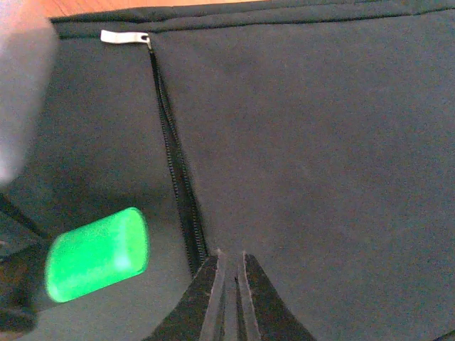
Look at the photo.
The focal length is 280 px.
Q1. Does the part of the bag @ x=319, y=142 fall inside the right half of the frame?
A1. Yes.

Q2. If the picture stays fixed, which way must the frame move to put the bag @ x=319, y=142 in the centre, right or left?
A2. Right.

